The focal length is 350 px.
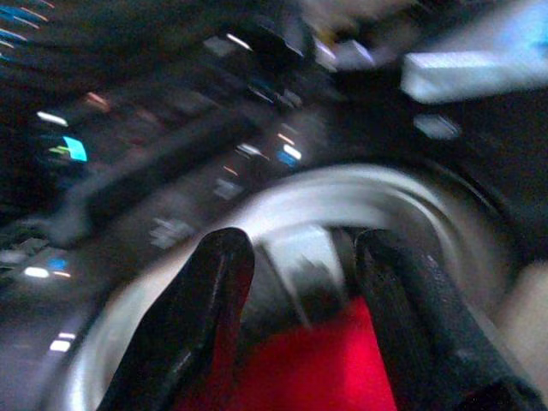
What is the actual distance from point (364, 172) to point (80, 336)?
0.380 metres

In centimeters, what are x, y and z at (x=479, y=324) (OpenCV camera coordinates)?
(3.5, 2.1, 6.0)

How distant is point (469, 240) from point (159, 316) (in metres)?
0.390

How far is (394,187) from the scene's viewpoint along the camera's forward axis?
1.487ft

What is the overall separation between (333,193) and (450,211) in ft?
0.540

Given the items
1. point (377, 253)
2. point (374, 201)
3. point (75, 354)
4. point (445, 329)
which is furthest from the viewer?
point (374, 201)

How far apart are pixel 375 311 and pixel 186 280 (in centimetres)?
4.4

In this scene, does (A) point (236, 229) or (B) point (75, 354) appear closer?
(A) point (236, 229)

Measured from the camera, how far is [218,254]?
81 mm

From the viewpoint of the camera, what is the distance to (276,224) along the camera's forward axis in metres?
0.540

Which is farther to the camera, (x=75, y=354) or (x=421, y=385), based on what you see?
(x=75, y=354)

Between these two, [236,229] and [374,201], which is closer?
[236,229]

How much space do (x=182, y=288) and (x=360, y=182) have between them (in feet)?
1.421

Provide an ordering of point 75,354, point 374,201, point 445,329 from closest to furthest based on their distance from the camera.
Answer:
point 445,329, point 75,354, point 374,201

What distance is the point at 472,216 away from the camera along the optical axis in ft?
1.225

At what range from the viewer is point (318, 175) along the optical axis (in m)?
0.495

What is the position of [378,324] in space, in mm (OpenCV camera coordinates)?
(23, 28, 80)

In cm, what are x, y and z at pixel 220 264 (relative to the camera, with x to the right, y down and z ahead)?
(-1.3, 1.3, 7.7)

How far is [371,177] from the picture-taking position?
46.5cm

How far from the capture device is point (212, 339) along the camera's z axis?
0.205 feet

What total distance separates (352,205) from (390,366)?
454 millimetres

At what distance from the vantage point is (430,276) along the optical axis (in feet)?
0.229

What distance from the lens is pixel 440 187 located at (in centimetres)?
40.0
